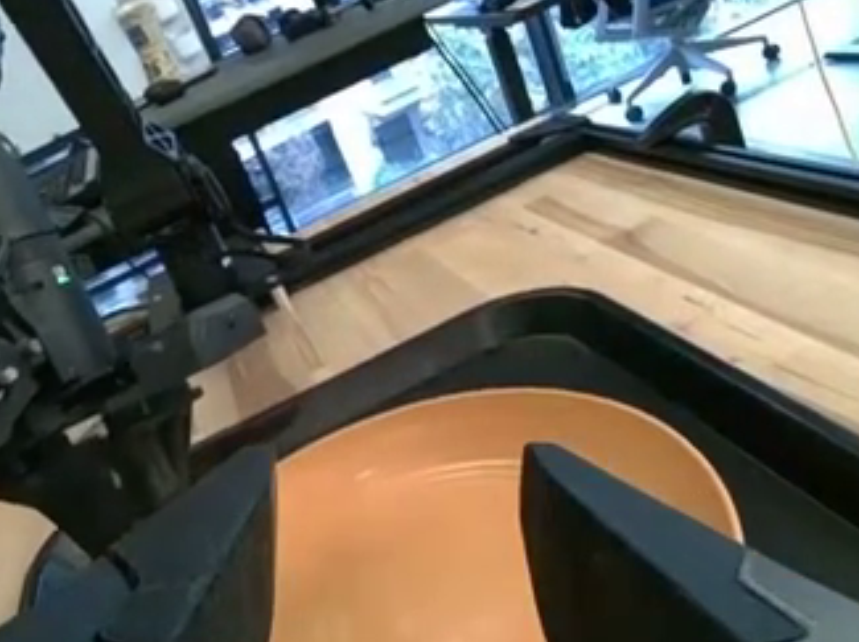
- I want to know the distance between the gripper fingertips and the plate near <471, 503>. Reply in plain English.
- The gap between the jaw tips and the plate near <471, 503> is about 11.6 inches.
